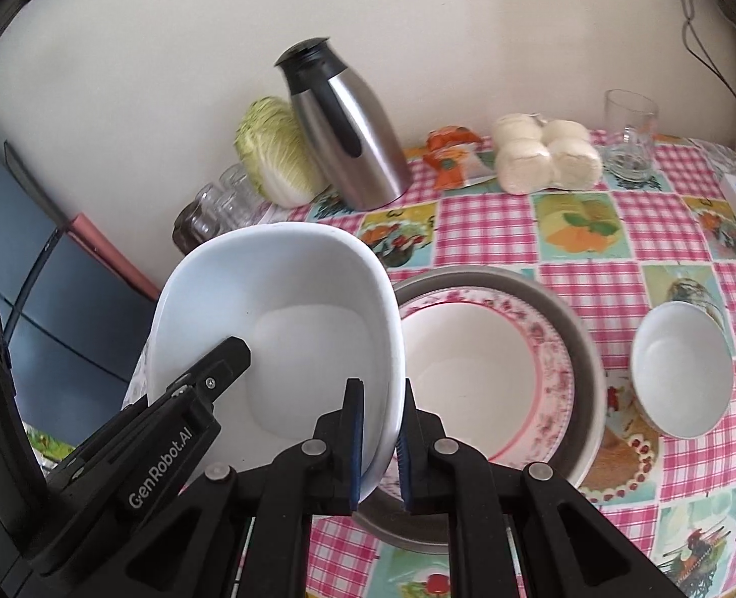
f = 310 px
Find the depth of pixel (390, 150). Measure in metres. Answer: 0.419 metres.
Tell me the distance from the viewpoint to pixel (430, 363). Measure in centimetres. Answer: 26.7 centimetres.
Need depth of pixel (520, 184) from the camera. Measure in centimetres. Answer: 34.5 centimetres.
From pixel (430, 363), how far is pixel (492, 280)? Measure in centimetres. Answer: 9.2 centimetres.
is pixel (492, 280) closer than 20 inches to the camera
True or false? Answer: True.
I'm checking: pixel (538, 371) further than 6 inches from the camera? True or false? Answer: True.
